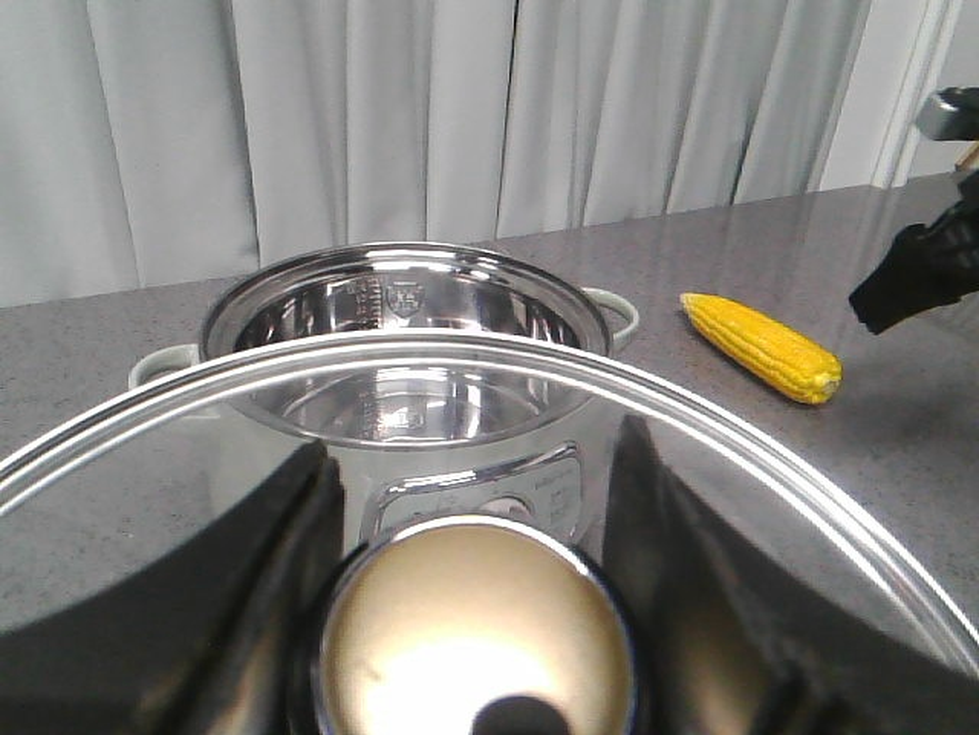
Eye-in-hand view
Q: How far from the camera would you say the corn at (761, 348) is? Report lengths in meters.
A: 0.643 m.
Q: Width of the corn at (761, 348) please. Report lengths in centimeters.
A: 5.1 cm.
